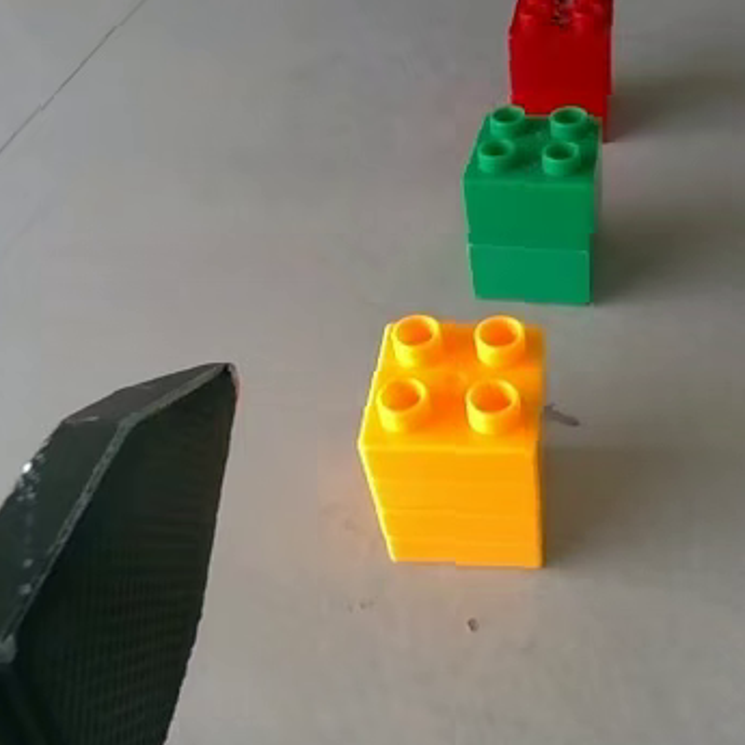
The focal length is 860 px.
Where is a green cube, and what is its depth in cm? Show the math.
Location: (534, 165)
Edge pixels: (465, 175), (599, 175)
Span in the image = 599 - 465 = 134 px
Actual span ~ 3.1 cm
Depth = focal length * actual span / span in the image = 860 * 3.1 / 134 = 19.9 cm
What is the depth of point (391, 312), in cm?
21.2
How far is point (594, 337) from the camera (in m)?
0.199
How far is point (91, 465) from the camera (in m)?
0.070
